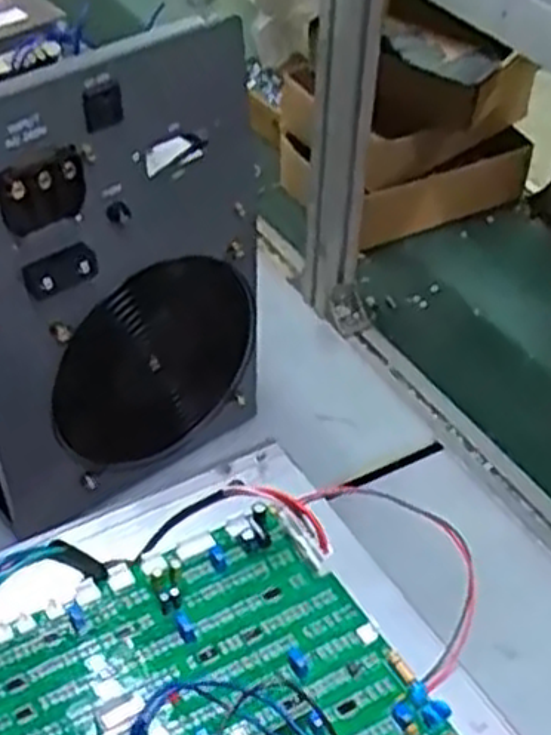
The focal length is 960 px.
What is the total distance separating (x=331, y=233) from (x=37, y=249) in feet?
1.315

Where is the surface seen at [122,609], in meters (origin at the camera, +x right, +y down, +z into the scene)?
(-0.075, 0.119, 0.456)

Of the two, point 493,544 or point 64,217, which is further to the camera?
point 493,544

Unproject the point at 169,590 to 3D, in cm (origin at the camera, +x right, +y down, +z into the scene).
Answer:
(-5.1, 10.8, 45.1)

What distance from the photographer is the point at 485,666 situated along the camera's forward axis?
72.6 cm

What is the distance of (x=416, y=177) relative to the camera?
1103 mm

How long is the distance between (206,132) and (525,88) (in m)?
0.573

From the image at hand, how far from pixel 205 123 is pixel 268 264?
0.377 meters

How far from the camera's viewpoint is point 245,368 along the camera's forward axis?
0.865 meters

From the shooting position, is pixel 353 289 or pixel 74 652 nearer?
pixel 74 652

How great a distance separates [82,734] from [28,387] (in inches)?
14.17

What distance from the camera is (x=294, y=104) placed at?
1.197 m

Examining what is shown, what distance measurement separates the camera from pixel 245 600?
0.462 metres

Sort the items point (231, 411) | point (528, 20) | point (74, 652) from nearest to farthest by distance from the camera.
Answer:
point (74, 652) → point (528, 20) → point (231, 411)

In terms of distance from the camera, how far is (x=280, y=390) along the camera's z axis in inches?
38.24

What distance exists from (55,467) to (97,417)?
0.056 m

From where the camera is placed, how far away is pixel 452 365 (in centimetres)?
99.5

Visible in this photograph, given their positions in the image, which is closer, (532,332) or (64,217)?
(64,217)

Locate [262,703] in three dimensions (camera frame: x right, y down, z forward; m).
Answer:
(-0.006, 0.152, 0.419)

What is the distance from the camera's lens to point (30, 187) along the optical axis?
2.041 ft

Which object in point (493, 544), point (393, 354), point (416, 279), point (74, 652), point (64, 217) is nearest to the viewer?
point (74, 652)

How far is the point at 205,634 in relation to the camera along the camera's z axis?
1.465ft

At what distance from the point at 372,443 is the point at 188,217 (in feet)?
0.994
